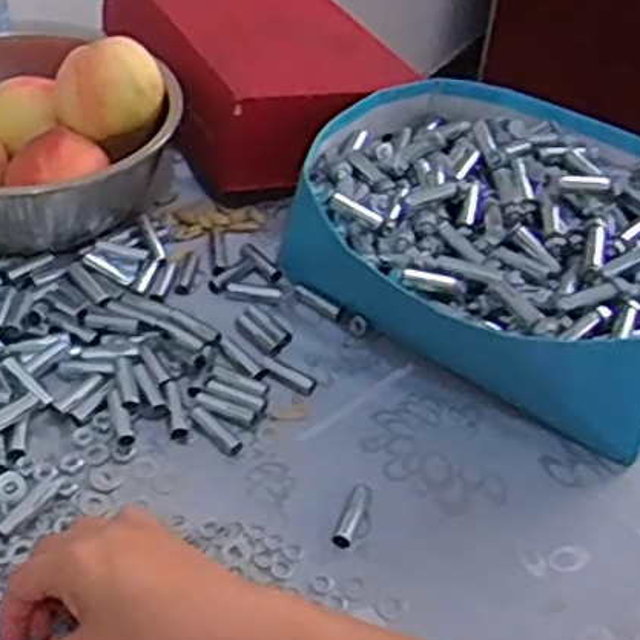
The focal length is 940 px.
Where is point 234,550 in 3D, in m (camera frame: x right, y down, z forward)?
(-0.048, 0.127, 0.522)

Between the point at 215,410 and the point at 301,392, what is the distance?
59 mm

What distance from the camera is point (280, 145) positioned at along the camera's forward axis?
71.2 cm

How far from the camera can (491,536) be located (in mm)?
542

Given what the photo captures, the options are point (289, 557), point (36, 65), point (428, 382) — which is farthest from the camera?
point (36, 65)

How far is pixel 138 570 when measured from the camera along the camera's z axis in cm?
42.2

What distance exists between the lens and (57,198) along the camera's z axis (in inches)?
26.24

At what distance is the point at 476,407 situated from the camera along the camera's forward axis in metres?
0.616

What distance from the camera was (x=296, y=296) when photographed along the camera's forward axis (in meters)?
0.681

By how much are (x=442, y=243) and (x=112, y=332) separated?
0.744 feet

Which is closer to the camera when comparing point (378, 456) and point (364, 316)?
point (378, 456)

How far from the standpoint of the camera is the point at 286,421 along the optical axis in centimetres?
59.3

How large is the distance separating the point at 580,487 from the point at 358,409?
14.2 cm

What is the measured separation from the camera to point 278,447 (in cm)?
57.8

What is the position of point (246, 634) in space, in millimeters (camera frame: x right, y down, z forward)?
(-32, 137, 410)

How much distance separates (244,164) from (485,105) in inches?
7.89

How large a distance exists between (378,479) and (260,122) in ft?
0.927

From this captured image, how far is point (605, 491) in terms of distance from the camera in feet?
1.890

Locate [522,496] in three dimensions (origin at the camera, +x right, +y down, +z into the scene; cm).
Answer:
(12.0, 10.5, 56.8)

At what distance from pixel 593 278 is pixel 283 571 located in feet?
0.872

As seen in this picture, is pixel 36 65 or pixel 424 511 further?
pixel 36 65

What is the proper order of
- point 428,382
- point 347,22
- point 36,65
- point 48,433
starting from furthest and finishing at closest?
point 347,22
point 36,65
point 428,382
point 48,433
